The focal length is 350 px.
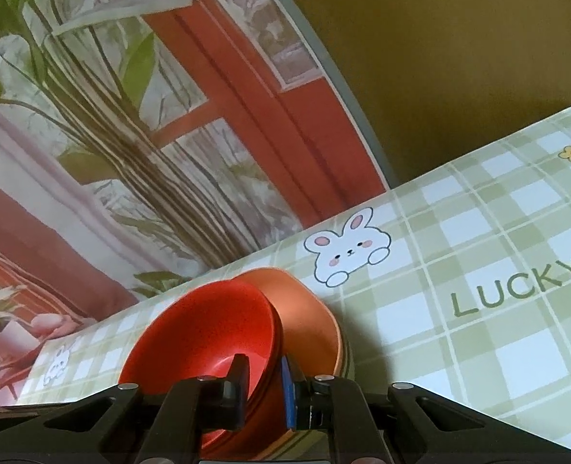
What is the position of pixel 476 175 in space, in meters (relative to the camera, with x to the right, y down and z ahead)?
(0.174, -0.056, 0.295)

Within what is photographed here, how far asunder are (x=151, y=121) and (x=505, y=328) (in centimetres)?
35.6

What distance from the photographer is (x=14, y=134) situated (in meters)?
0.33

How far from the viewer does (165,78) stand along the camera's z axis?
1.046 feet

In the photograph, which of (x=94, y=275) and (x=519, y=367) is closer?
(x=519, y=367)

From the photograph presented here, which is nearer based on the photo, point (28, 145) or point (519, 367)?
point (519, 367)

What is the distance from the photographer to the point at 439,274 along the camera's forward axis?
0.24 meters

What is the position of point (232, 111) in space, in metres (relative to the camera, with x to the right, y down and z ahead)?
(-0.050, -0.120, 0.344)

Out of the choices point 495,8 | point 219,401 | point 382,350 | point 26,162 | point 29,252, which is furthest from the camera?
point 29,252

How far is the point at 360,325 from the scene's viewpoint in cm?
24.2

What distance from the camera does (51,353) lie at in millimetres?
514

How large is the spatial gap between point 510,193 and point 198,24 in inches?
12.03

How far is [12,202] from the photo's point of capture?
0.38 meters

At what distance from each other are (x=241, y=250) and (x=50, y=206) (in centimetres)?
26.1

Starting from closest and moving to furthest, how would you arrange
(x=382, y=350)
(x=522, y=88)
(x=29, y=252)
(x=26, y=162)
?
(x=382, y=350), (x=522, y=88), (x=26, y=162), (x=29, y=252)

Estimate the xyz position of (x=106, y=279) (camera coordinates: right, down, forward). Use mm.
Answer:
(-267, 66, 491)

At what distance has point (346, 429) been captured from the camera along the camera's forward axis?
65 millimetres

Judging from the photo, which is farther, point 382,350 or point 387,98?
point 387,98

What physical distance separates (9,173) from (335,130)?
39.4 cm

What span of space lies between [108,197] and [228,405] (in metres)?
0.38

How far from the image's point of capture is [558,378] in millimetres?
133

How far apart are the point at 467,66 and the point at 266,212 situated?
0.926 ft

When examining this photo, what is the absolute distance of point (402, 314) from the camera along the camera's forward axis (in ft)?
0.75
